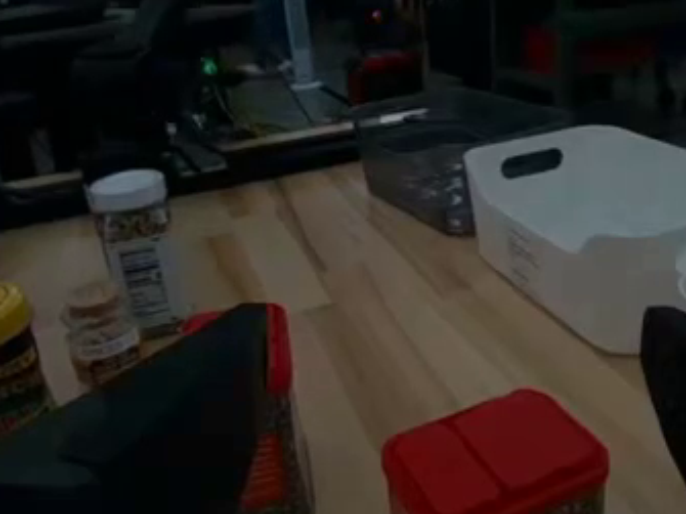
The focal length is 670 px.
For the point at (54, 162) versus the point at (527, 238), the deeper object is the point at (54, 162).
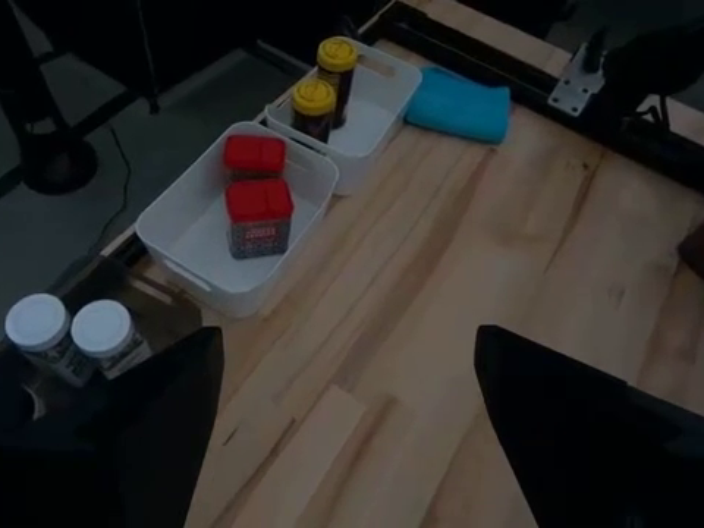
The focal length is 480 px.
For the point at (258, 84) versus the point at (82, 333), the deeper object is the point at (258, 84).
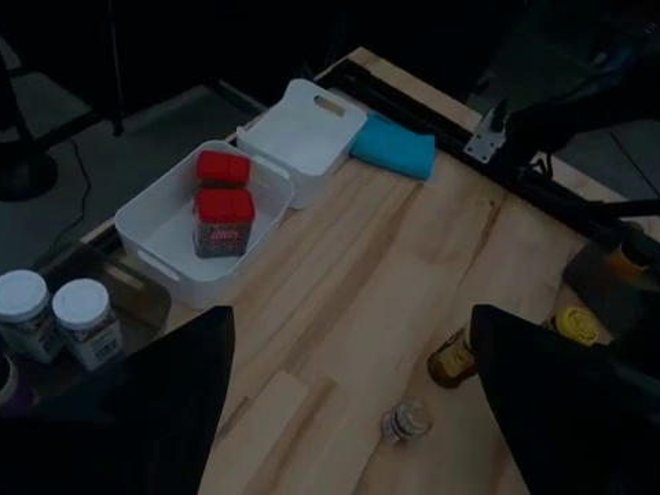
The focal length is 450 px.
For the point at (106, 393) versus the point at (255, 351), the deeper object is the point at (255, 351).
